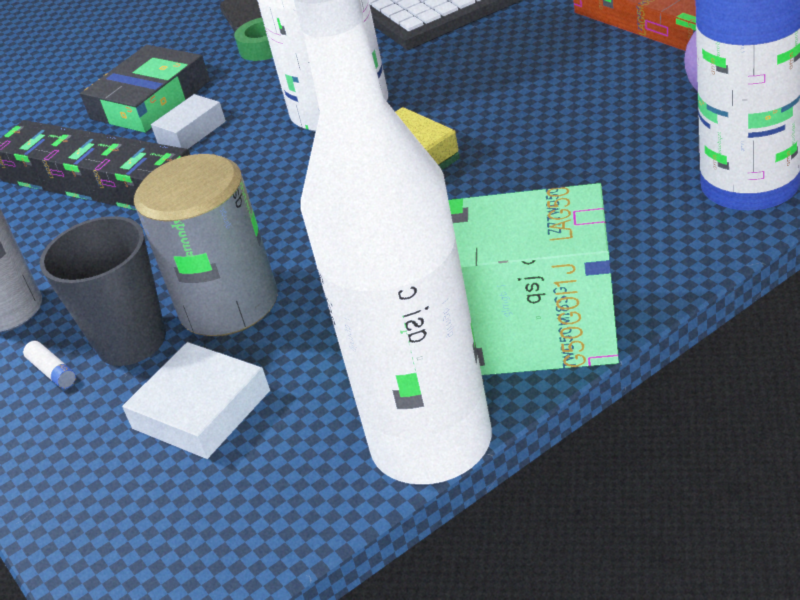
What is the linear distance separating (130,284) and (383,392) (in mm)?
226

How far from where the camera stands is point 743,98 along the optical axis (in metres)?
0.808

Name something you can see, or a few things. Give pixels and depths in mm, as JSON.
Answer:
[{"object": "bottle", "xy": [389, 263], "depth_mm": 617}, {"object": "battery", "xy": [49, 364], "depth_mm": 851}]

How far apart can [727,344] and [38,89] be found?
975mm

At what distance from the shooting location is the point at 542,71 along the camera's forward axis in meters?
1.062

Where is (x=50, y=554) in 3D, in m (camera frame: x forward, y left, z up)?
(0.734, 0.210, -0.153)

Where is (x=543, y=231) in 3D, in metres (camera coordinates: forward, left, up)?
(0.739, -0.087, 0.041)

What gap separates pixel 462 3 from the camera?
1150mm

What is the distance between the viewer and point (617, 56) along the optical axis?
1.058 m

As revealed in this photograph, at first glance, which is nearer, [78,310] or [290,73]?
[78,310]

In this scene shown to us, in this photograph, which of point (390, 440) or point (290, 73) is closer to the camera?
point (390, 440)

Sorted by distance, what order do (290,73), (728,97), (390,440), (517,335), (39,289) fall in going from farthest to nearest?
(290,73), (39,289), (728,97), (517,335), (390,440)

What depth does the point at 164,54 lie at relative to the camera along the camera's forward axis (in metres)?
1.153

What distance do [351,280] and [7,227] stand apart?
1.202 feet

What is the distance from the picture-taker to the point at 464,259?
732 millimetres

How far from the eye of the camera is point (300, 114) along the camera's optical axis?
1040 millimetres

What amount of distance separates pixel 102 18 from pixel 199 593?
80.4 centimetres

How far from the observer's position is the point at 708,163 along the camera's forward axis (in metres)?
0.863
